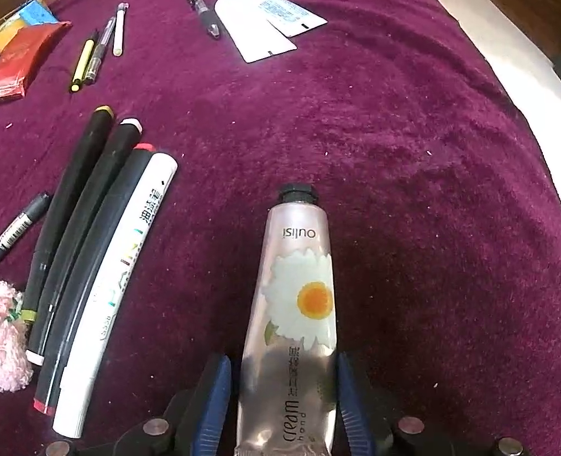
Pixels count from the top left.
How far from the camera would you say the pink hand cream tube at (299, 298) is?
Around 119 millimeters.
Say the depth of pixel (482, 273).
Depth: 131 millimeters.
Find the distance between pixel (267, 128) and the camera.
I'd say 187 millimeters.
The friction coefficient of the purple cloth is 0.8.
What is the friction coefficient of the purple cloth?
The friction coefficient of the purple cloth is 0.8.
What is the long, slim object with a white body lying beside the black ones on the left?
A marker pen
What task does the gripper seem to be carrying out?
Grasping a tube of cream
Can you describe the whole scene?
A gripper reaches over a table covered with a dark purple cloth, with its two fingers on either side of a metallic tube. Several markers lie to the left, along with a fluffy pink item at the edge. More pens, white cards and a red packet are near the top.
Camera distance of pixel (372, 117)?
Roughly 184 millimeters.
